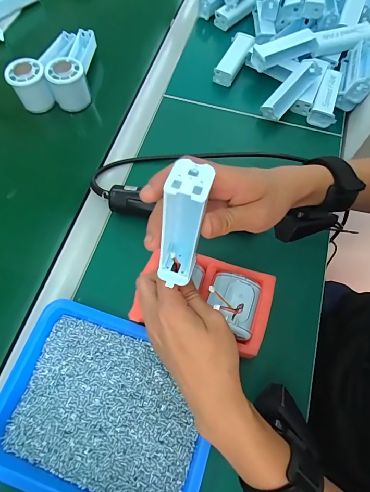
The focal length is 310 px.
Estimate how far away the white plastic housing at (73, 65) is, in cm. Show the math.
Edge pixels: (80, 28), (71, 112)
True size ≈ 14.1 cm
Size in the image = √((80 - 71)² + (112 - 28)²) = 84 px
Depth = focal length × true size / size in the image = 310 × 14.1 / 84 = 52.0 cm
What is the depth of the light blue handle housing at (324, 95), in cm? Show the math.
Edge pixels: (340, 72), (317, 127)
True size ≈ 9.5 cm
Size in the image = √((340 - 317)² + (127 - 72)²) = 60 px
Depth = focal length × true size / size in the image = 310 × 9.5 / 60 = 49.1 cm
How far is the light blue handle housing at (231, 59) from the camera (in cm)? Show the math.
Edge pixels: (248, 34), (218, 84)
True size ≈ 9.9 cm
Size in the image = √((248 - 218)² + (84 - 34)²) = 58 px
Depth = focal length × true size / size in the image = 310 × 9.9 / 58 = 52.9 cm
